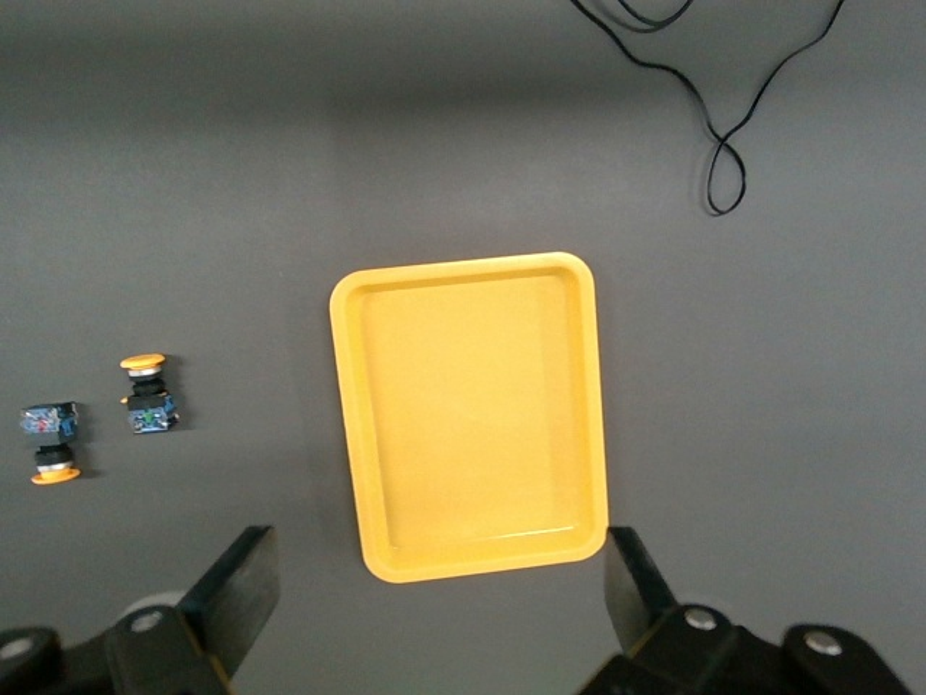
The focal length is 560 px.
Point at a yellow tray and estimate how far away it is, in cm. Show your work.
Position in the image: (468, 358)
Edges: (458, 262), (489, 571)
Size in the image = sqrt((489 - 458)**2 + (571 - 262)**2) = 311 px
True size ~ 33.3 cm
Distance from the camera = focal length * true size / size in the image = 560 * 33.3 / 311 = 60.0 cm
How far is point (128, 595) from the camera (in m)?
0.616
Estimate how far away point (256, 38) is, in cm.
54.2
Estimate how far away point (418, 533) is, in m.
0.623
